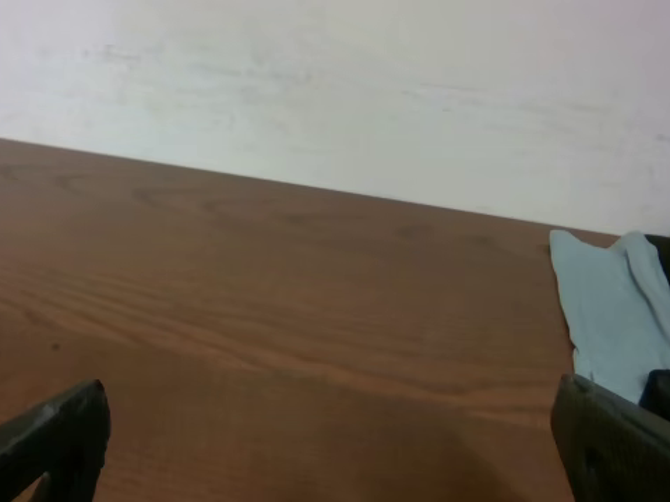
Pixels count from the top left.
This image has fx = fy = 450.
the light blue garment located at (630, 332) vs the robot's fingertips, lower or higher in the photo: higher
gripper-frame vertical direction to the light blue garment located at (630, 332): down
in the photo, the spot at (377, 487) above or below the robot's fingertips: below
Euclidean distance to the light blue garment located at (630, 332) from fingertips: 41cm
